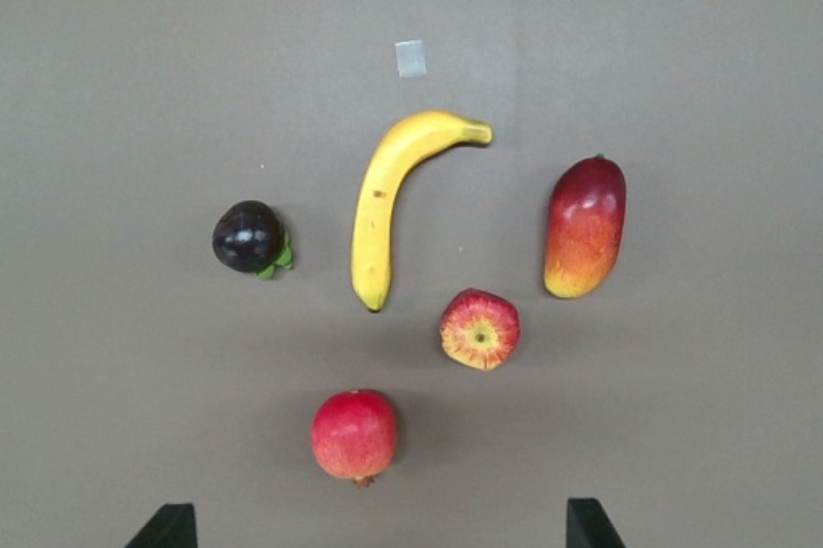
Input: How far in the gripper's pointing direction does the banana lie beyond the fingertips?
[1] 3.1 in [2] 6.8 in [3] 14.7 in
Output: 3
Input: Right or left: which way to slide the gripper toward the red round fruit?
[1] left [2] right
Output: 1
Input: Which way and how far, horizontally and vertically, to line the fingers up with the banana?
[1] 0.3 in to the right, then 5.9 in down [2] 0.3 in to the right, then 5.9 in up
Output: 2
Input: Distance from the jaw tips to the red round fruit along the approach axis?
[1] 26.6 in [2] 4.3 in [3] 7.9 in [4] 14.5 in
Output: 4
